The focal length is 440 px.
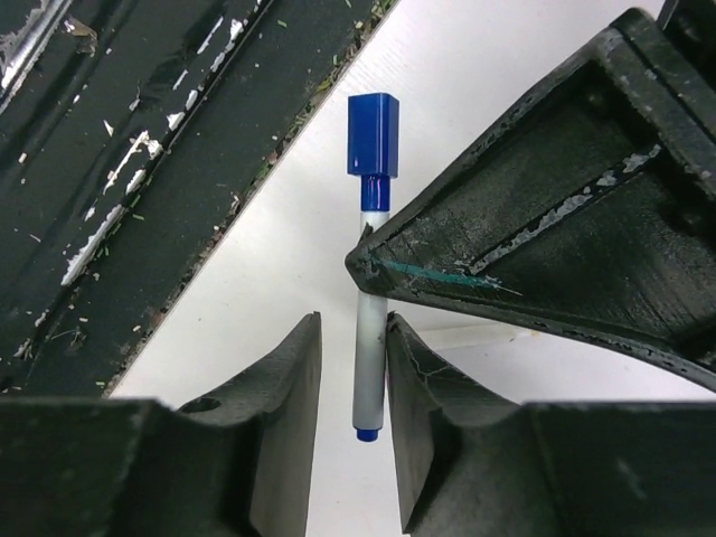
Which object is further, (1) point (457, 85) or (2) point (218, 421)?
(1) point (457, 85)

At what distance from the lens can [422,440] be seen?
6.3cm

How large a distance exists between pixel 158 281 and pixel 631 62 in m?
0.218

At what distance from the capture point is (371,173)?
0.410 feet

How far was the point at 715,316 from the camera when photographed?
3.35 inches

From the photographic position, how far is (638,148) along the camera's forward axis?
0.085 m

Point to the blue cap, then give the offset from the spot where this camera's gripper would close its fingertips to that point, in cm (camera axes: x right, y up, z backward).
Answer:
[373, 134], offset (0.6, 5.5, 2.7)

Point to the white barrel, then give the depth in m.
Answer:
(369, 357), 0.132 m

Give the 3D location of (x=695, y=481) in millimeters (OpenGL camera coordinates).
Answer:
(24, -15, -31)

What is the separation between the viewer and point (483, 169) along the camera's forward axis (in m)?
0.104

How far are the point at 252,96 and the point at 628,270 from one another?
7.22 inches

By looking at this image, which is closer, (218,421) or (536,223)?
(218,421)

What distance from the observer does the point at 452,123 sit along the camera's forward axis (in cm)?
23.1

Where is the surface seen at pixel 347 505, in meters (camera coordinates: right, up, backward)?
(-0.007, -0.155, -0.286)

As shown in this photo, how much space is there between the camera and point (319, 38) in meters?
0.214

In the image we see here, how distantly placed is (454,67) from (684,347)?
183 millimetres

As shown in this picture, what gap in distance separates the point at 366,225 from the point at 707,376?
0.085m

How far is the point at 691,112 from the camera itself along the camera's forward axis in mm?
74

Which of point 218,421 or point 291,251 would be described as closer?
point 218,421
